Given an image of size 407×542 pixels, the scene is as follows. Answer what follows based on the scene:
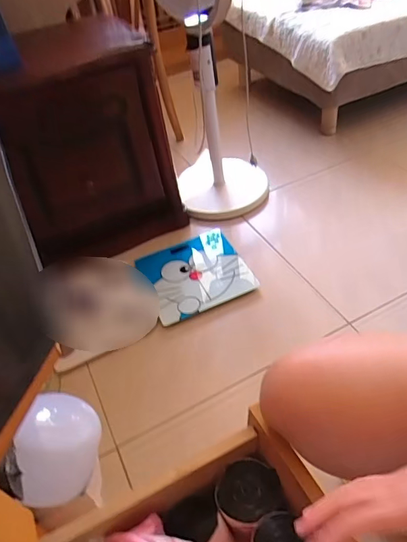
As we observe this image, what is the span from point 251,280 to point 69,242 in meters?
0.538

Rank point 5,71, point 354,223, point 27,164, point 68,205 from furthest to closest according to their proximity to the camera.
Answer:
point 354,223
point 68,205
point 27,164
point 5,71

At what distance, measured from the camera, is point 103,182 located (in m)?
1.191

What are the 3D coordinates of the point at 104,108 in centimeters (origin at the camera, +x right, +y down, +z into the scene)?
(-24.7, -40.8, 108.9)

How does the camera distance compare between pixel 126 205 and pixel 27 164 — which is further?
pixel 126 205

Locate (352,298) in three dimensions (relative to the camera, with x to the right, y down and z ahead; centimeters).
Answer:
(55.9, 10.6, 152.5)

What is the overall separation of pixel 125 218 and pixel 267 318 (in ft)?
1.760

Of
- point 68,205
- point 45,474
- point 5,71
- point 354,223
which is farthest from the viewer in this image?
point 354,223

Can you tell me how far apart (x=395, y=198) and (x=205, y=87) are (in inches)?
31.49

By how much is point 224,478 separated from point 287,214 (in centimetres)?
108.6

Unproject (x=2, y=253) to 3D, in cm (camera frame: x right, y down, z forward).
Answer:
(-83.0, -6.8, 179.4)

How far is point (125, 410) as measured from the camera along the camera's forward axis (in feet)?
3.000

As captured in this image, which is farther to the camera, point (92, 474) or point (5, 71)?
point (5, 71)

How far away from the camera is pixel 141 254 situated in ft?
4.361

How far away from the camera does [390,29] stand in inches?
56.78

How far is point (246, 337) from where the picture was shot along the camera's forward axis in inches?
39.95

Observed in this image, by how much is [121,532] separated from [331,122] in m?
1.563

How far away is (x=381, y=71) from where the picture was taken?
154.6 centimetres

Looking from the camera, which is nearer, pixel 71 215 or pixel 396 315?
pixel 396 315

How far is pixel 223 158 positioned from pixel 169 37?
0.979m

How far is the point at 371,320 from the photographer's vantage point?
101.2 cm

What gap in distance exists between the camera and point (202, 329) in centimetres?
103.8

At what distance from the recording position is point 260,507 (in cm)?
53.4
